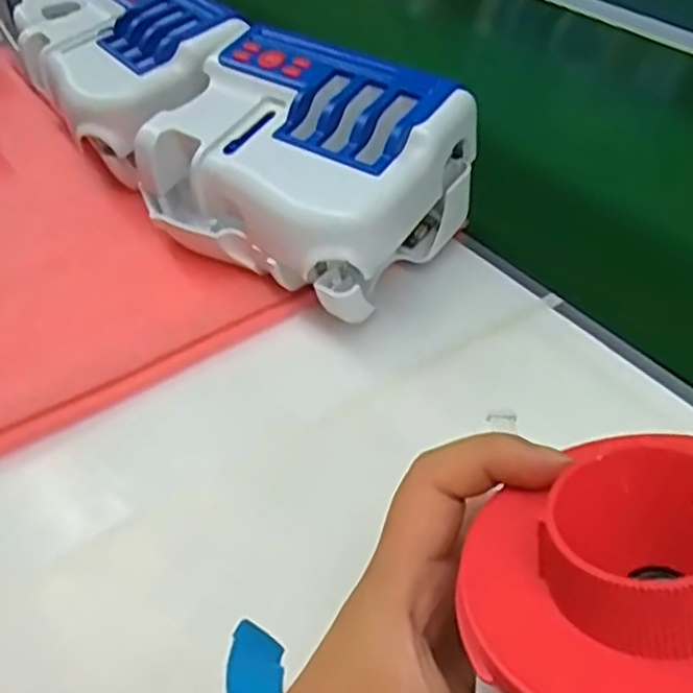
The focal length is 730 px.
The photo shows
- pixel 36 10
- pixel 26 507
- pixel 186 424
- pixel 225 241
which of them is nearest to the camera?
pixel 26 507

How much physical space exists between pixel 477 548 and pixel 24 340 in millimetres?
343

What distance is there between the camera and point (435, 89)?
0.435 m

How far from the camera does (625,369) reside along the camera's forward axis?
0.428 meters

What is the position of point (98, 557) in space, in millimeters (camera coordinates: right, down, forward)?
(-120, 102, 354)

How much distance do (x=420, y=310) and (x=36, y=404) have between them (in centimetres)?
23.2

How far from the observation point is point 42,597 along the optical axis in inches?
13.27

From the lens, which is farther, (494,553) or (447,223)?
(447,223)

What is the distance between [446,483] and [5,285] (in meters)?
0.378

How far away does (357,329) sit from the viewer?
0.453 m

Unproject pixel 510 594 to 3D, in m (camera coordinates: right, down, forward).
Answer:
(0.039, 0.058, 0.173)

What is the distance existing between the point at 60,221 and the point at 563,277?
760mm

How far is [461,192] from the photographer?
0.467 metres

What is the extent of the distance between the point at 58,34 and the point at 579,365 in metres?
0.465

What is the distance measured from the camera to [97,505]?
0.371m

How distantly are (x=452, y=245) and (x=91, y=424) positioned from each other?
25.4 centimetres

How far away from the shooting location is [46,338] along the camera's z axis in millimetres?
438

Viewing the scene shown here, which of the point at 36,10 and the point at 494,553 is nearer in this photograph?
the point at 494,553

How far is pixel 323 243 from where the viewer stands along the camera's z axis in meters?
0.409

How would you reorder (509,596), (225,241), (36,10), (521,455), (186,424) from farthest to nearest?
(36,10), (225,241), (186,424), (521,455), (509,596)

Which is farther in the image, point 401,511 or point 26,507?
point 26,507

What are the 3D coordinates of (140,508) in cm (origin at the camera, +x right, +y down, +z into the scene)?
(-10.5, 8.2, 37.2)

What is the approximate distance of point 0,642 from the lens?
0.320 metres
